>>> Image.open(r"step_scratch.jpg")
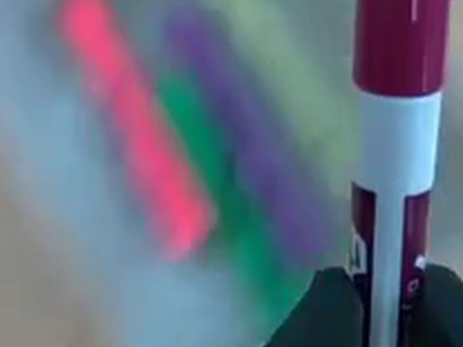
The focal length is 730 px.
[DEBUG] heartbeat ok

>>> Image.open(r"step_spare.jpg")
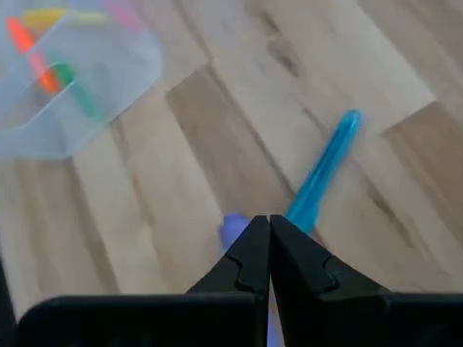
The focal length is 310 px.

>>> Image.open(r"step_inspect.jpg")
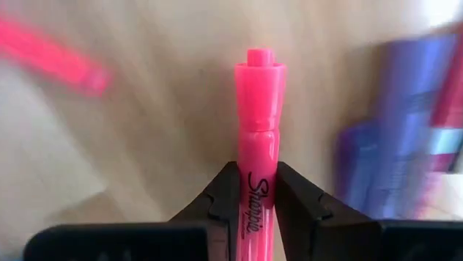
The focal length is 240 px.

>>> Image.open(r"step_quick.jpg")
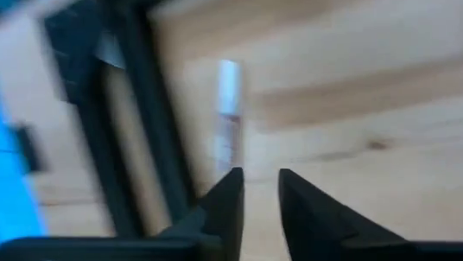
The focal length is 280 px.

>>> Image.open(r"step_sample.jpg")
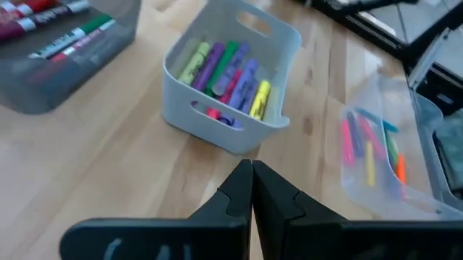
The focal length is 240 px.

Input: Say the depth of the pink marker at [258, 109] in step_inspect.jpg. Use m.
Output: Approximately 0.085 m.
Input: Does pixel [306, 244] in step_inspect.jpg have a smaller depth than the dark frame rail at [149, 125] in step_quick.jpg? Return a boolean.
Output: True
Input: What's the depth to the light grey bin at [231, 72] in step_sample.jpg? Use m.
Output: Approximately 0.309 m.
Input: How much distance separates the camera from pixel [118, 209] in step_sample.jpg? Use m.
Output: Approximately 0.213 m.
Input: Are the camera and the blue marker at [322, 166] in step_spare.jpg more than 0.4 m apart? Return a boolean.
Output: False
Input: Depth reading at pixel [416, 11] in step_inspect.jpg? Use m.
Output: Approximately 0.106 m.
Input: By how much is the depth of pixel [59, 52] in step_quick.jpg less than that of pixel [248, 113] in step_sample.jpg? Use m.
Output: 0.115 m.
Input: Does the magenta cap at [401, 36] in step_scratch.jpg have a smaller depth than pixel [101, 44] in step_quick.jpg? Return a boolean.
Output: True
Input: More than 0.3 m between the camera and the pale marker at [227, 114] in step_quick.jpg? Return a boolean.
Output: False
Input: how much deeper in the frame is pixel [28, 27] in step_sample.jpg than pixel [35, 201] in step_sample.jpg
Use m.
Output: Approximately 0.068 m.
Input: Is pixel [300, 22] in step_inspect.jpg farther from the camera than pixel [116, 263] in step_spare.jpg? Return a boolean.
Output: False
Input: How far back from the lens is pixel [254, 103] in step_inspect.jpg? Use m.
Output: Approximately 0.085 m.
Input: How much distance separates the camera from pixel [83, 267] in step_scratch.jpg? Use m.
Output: Approximately 0.305 m.
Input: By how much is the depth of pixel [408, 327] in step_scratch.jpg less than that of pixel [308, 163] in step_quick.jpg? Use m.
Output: 0.065 m.
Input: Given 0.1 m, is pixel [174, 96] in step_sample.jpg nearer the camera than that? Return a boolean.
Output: False
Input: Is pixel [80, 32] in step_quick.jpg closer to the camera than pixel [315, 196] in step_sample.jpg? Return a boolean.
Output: True
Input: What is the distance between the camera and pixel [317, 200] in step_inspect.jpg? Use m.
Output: Approximately 0.068 m.
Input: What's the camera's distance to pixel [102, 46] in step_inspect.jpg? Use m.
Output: Approximately 0.094 m.
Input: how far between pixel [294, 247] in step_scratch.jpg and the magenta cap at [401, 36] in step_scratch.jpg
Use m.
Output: Approximately 0.220 m.
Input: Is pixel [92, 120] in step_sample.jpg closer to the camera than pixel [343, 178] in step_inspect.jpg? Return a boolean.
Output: False
